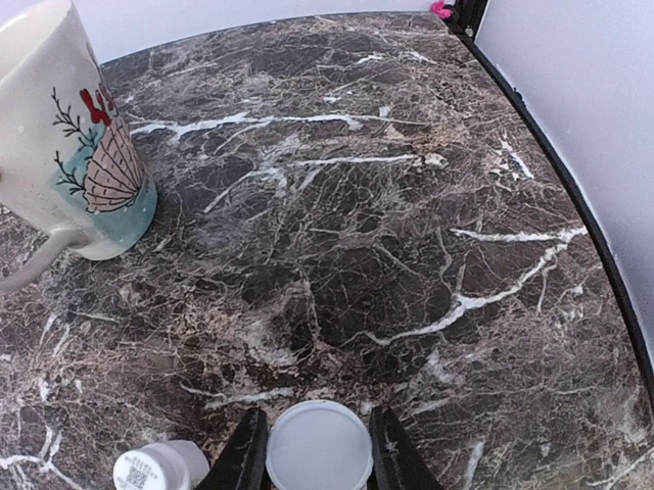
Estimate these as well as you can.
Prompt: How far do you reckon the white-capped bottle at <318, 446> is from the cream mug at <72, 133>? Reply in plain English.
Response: Measured in 3D, the distance from the white-capped bottle at <318, 446> to the cream mug at <72, 133> is 14.9 cm.

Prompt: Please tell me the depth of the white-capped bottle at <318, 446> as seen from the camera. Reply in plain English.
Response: The white-capped bottle at <318, 446> is at a depth of 8.1 cm.

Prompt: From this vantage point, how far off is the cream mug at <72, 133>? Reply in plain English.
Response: The depth of the cream mug at <72, 133> is 11.8 cm.

